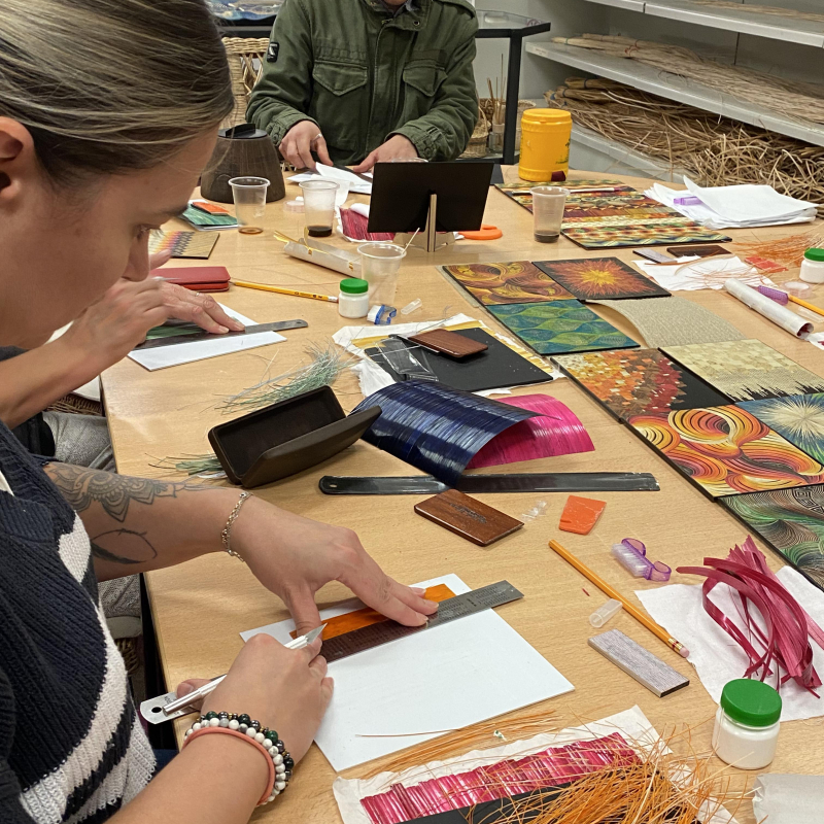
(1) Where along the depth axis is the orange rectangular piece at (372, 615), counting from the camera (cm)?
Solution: 111.0 centimeters
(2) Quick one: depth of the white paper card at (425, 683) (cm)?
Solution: 104.5 centimeters
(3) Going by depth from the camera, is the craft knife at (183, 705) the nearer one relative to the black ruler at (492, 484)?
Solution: yes
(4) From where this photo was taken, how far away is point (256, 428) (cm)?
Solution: 130.9 centimeters
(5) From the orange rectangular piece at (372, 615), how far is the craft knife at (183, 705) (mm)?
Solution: 176 millimeters
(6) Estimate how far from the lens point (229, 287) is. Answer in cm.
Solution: 177.3 centimeters
